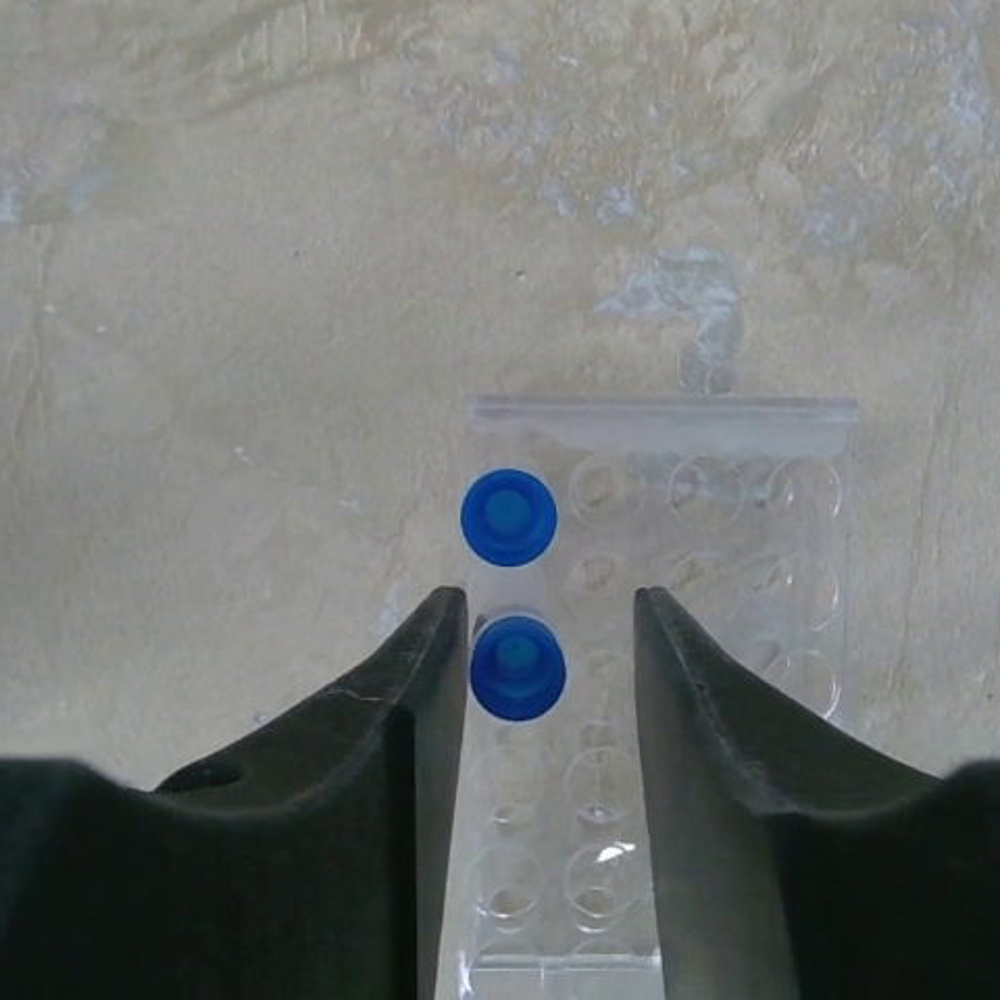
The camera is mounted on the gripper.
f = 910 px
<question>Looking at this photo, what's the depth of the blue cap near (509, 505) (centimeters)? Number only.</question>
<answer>12.4</answer>
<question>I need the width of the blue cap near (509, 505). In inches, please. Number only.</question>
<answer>0.5</answer>
